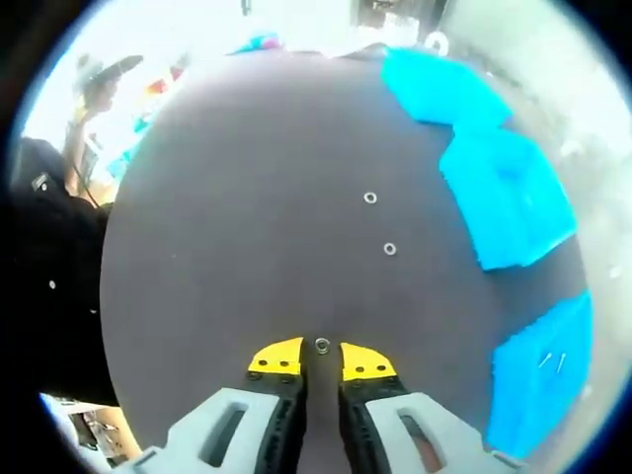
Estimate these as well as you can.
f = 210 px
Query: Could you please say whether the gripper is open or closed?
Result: The gripper is open.
Query: How far is the spot at pixel <298, 205> from where the picture was taken? [cm]
Result: ~14.9cm
Query: Give me the range from the camera to the dark table @ <227, 247>. [cm]
Result: ~13.8cm
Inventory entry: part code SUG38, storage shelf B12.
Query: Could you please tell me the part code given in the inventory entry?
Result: The part code is SUG38.
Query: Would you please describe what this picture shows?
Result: A gripper with yellow-tipped fingers is over a dark round-looking table holding a few small metal rings or nuts and some bright blue containers, with a person at the left.
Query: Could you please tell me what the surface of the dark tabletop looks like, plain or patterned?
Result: Plain, with no pattern
